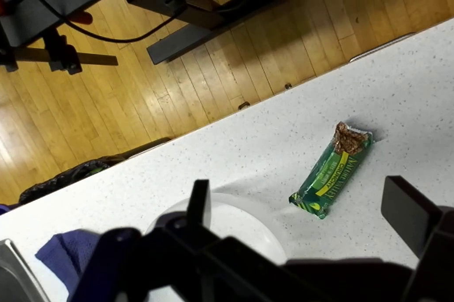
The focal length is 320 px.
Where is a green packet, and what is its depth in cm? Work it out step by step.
Pixel: (345, 152)
Edges: (305, 210), (358, 130)
Size in pixels = √((358 − 305)² + (210 − 130)²) = 96 px
Real size ≈ 12.5 cm
Depth = focal length × real size / size in pixels = 320 × 12.5 / 96 = 41.7 cm
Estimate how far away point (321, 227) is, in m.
0.46
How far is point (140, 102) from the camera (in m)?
1.52
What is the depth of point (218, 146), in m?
0.46
